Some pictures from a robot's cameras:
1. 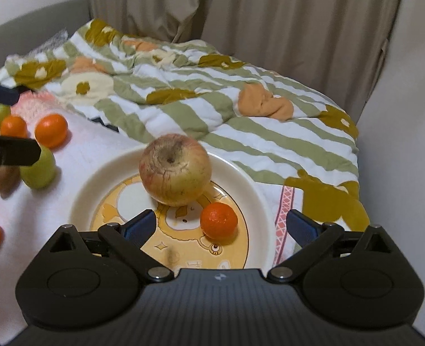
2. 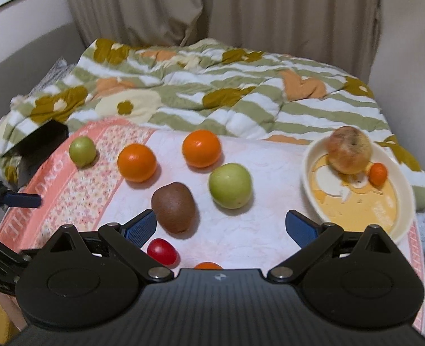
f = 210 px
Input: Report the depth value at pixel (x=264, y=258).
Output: That's 22.0 cm.
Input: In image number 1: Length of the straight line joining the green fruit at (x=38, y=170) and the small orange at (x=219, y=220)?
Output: About 21.5 cm apart.
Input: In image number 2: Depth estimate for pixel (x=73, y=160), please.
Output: Approximately 30.7 cm.
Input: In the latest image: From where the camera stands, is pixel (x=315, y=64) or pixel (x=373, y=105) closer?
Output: The closer one is pixel (x=373, y=105).
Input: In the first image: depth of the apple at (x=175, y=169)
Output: 18.3 cm, roughly.
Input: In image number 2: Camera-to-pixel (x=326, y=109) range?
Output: It's about 69.9 cm away.
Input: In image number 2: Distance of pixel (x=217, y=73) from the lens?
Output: The camera is 88.7 cm from pixel (x=217, y=73).
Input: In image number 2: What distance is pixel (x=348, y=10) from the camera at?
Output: About 76.8 cm from the camera.
